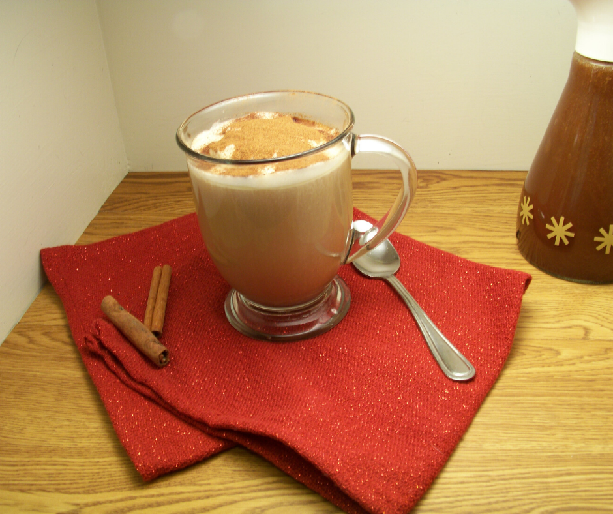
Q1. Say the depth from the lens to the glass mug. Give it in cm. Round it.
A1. Roughly 44 cm.

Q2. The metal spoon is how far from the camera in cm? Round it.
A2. Roughly 47 cm.

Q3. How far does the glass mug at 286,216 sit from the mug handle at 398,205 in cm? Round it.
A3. Roughly 7 cm.

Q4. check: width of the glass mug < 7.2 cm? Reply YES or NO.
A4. NO.

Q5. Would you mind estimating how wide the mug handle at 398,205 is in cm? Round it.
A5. Roughly 4 cm.

